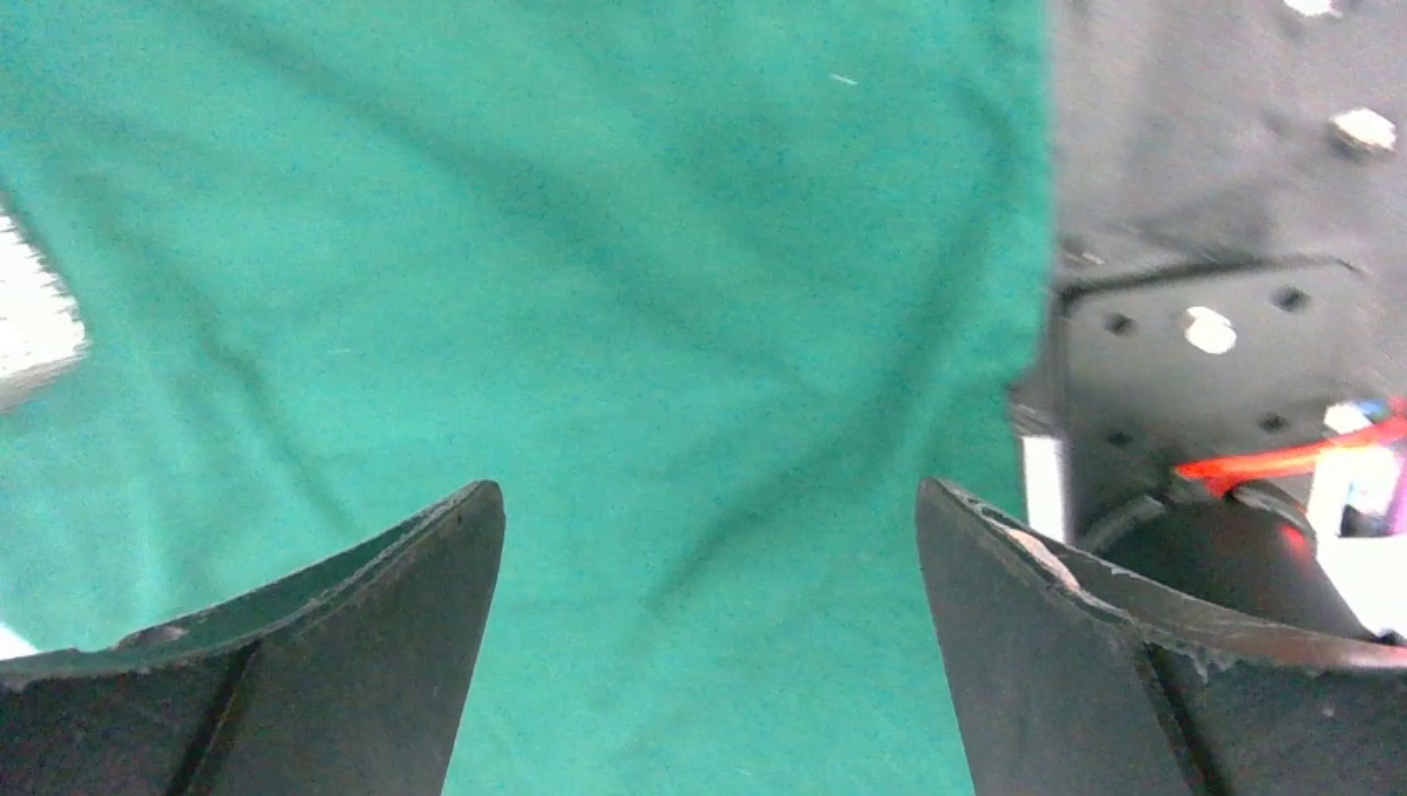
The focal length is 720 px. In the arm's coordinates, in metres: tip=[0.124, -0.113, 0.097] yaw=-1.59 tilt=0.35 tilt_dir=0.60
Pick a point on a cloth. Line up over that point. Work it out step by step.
Cloth: at (593, 252)
Where the gripper would land: (766, 302)
Gap right in the picture ≈ -0.054 m
Gap up in the picture ≈ 0.013 m
Picture right, in the arm's axes = (cos(yaw), sin(yaw)) = (cos(-1.59), sin(-1.59)) = (-0.019, -1.000)
Picture up, in the arm's axes = (-sin(yaw), cos(yaw)) = (1.000, -0.019)
Move = gap right × picture right + gap up × picture up = -0.054 × (-0.019, -1.000) + 0.013 × (1.000, -0.019) = (0.014, 0.054) m
New position = tip + move = (0.124, -0.113) + (0.014, 0.054) = (0.138, -0.059) m
Distance to move = √(0.014² + 0.054²) = 0.056 m
Lined up already (within 0.02 m)? 0.056 ≥ 0.02, so no
